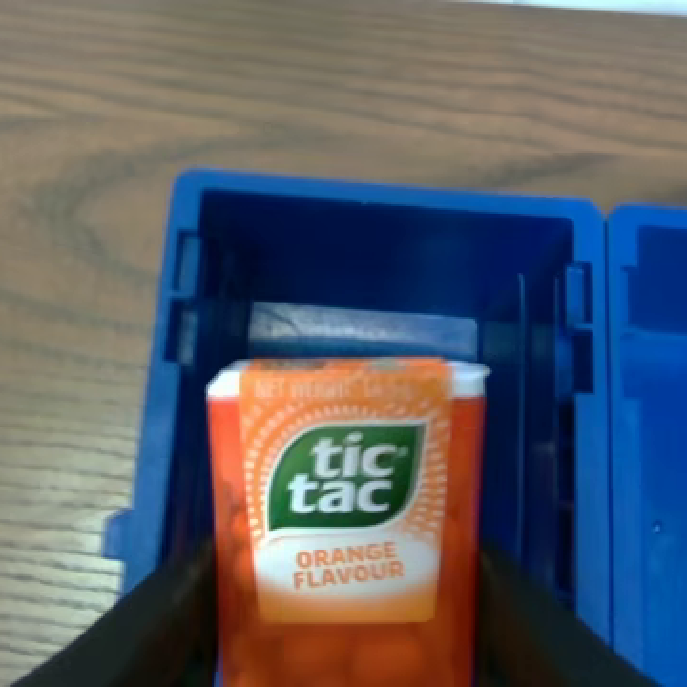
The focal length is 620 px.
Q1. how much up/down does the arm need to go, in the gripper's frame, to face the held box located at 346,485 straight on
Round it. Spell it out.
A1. Up two centimetres.

